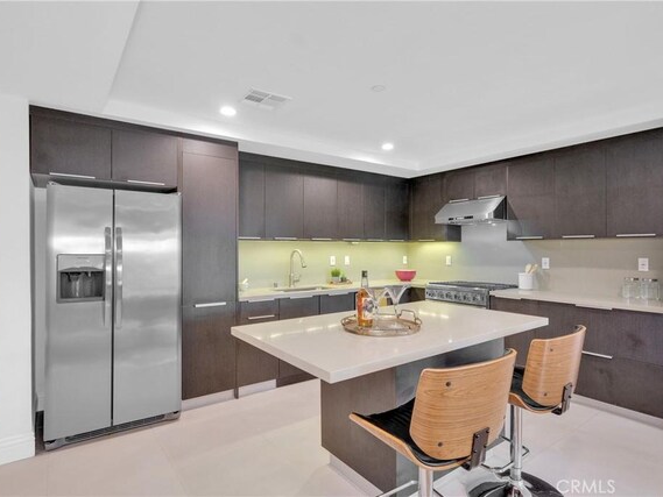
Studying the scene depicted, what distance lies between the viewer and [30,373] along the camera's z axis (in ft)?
8.66

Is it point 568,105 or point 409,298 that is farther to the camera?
point 409,298

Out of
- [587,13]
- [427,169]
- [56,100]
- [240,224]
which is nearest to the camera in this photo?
[587,13]

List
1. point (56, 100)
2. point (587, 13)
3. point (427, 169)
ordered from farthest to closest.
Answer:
1. point (427, 169)
2. point (56, 100)
3. point (587, 13)

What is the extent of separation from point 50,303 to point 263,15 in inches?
92.6

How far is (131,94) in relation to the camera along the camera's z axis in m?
2.80

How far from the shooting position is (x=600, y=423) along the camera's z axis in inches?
118

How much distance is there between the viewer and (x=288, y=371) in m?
3.91

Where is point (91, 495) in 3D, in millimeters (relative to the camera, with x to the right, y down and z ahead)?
(-1351, 1392, 2177)

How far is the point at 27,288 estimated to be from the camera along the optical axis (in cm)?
261

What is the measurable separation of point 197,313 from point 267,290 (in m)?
0.98

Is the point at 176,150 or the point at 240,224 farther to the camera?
the point at 240,224

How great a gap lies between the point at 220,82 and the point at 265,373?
261cm

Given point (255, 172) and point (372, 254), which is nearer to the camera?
point (255, 172)

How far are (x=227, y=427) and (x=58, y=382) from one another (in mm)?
1223

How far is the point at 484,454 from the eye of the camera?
4.87 feet

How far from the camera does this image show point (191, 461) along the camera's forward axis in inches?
99.2

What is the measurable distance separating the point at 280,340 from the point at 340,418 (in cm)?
82

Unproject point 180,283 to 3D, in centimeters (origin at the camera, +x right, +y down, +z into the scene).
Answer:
(-123, 28, 313)

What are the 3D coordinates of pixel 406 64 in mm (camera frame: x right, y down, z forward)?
(465, -1146, 2378)

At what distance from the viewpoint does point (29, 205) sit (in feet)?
8.64

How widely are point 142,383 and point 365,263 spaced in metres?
3.20

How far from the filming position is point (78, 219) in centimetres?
275
